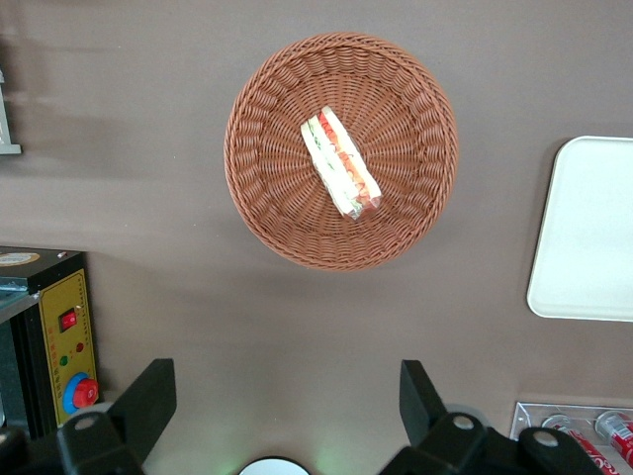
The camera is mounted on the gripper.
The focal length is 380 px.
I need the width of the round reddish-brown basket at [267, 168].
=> 11.4 in
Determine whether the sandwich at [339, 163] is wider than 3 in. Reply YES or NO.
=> NO
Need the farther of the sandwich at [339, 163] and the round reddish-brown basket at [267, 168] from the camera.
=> The round reddish-brown basket
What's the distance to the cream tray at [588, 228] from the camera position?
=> 21.5 in
